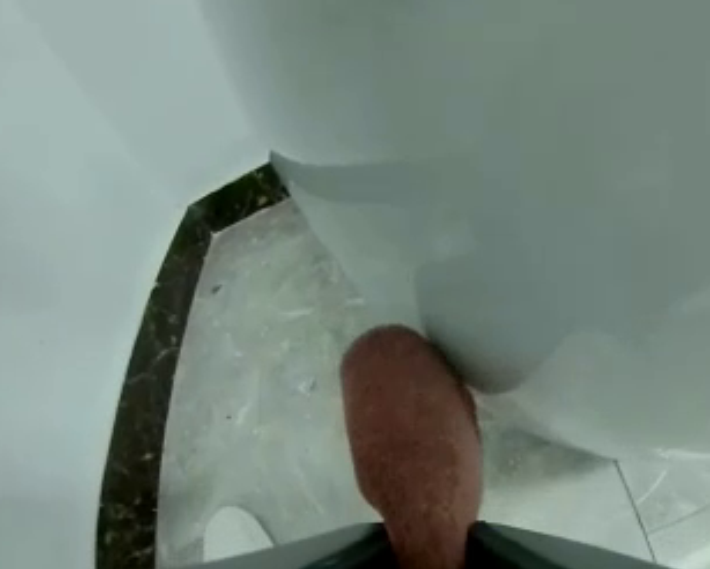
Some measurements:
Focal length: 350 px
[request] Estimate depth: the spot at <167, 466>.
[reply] That's 481 millimetres.
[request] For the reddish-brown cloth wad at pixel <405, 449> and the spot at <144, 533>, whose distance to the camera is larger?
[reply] I think the spot at <144, 533>.
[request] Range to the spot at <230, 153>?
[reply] Roughly 768 millimetres from the viewpoint.
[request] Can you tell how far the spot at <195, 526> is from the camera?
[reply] That's 395 millimetres.
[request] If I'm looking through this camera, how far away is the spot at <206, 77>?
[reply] 660 millimetres from the camera.
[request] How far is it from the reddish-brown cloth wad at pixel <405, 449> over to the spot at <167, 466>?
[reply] My estimate is 544 millimetres.
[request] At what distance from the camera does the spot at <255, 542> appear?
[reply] 343 millimetres.
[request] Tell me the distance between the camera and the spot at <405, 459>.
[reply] Estimated at 88 millimetres.
